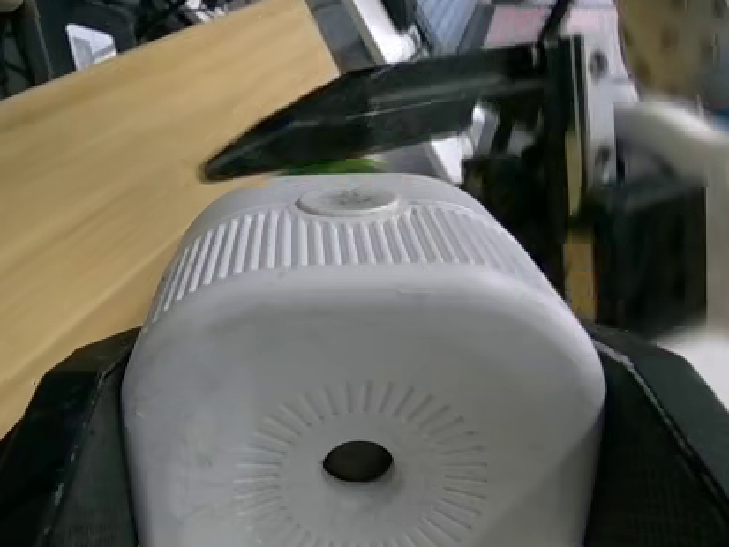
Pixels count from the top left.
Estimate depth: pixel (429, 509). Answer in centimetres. About 8.6 centimetres
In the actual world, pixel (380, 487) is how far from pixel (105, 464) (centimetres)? About 3.3 centimetres
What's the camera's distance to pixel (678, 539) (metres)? About 0.069 metres
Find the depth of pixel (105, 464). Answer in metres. About 0.073 metres
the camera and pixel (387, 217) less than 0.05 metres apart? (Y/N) N
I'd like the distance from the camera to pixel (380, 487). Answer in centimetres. About 8.5 centimetres
